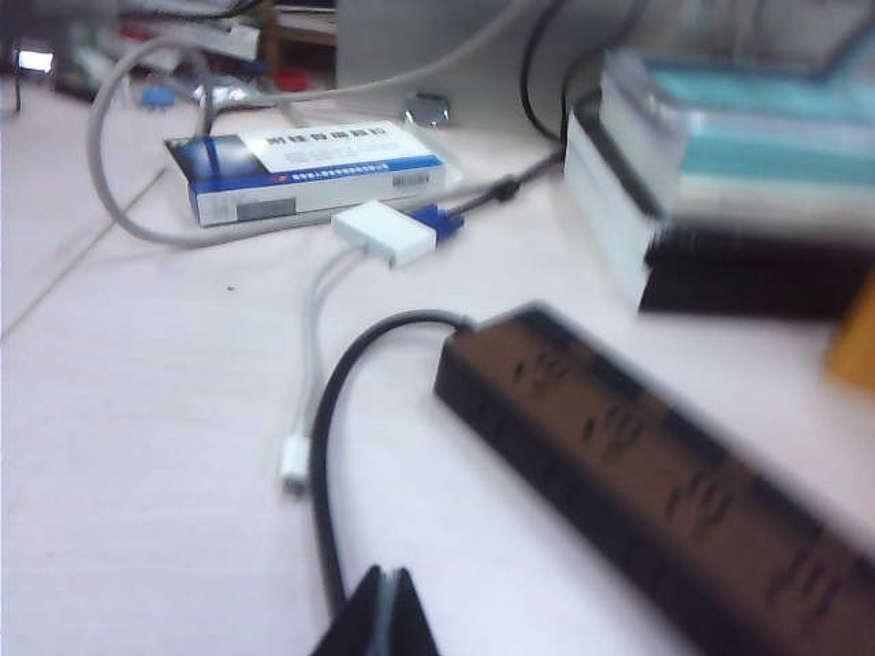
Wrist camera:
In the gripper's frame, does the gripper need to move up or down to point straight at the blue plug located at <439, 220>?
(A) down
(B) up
(A)
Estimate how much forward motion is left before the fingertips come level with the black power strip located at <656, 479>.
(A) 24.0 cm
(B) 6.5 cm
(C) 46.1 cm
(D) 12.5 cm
(D)
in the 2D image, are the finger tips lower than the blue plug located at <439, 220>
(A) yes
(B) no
(A)
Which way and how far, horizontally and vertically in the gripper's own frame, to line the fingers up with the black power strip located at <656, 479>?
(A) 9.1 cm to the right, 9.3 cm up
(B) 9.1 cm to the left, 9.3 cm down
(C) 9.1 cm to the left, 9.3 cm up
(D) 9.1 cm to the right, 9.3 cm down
(D)
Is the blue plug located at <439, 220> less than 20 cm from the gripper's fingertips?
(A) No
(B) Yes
(A)
